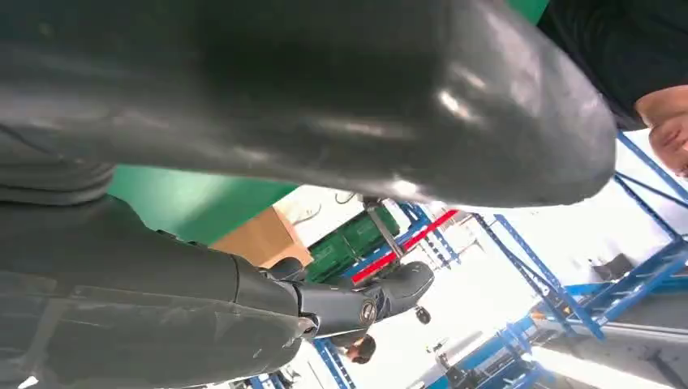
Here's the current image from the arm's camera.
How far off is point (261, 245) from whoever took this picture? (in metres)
I'd say 0.795 m.
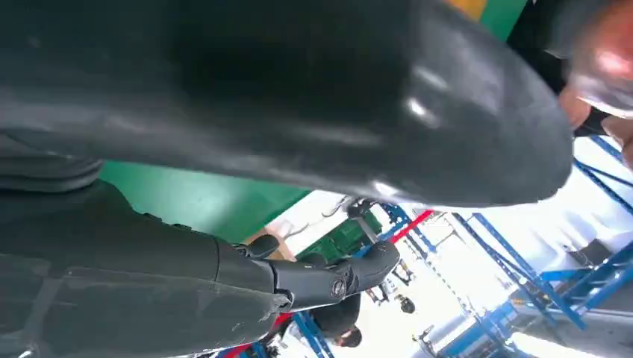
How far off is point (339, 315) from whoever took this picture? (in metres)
I'd say 3.062 m.
